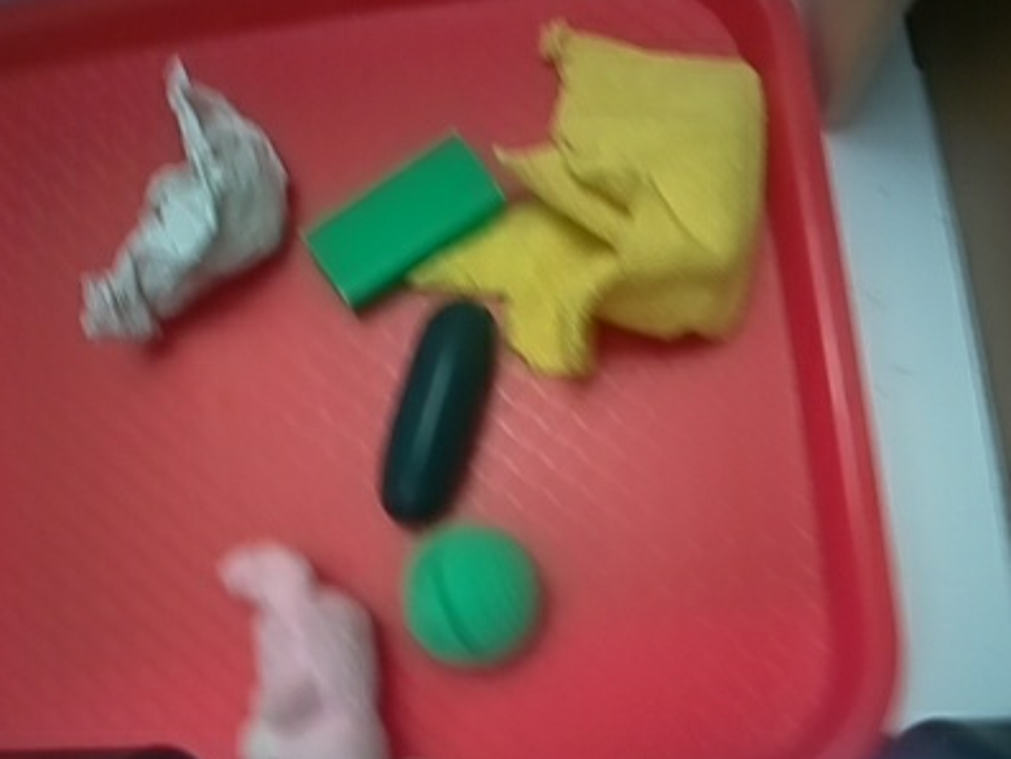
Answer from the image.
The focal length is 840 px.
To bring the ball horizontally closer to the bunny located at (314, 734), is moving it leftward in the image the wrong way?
no
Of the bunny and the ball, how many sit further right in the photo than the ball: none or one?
none
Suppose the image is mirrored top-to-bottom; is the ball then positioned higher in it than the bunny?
no
